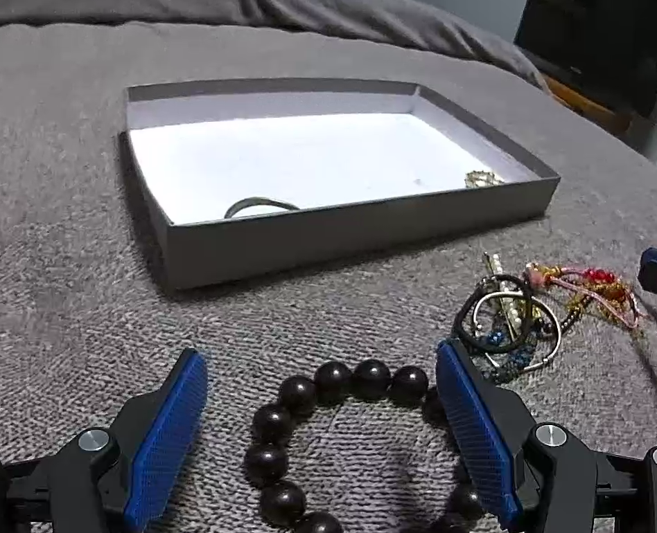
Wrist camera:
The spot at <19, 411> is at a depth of 113 mm.
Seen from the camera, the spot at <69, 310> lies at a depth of 160 mm.
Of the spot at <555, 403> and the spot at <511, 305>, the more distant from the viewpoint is the spot at <511, 305>.
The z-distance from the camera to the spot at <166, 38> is 529 mm.
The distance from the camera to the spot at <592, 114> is 1192 mm.
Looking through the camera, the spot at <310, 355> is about 168 mm away.
